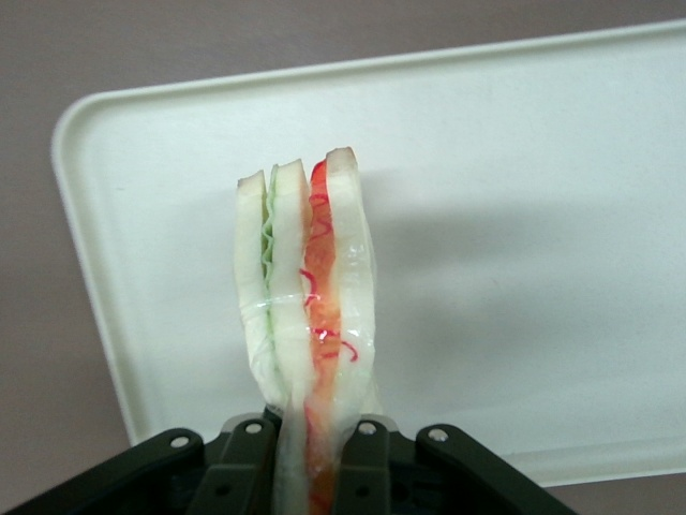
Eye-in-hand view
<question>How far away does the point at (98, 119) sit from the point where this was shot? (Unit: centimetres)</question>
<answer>Roughly 22.1 centimetres.</answer>
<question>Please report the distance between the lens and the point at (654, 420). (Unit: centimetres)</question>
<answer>Looks like 26.8 centimetres.</answer>
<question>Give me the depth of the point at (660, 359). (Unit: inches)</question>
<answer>It's 10.2 inches away.</answer>
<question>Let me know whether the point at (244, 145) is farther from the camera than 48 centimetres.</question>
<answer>No.</answer>
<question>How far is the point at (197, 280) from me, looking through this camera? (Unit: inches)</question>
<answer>It's 9.6 inches away.</answer>
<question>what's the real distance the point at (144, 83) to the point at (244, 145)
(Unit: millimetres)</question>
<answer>Looks like 61 millimetres.</answer>
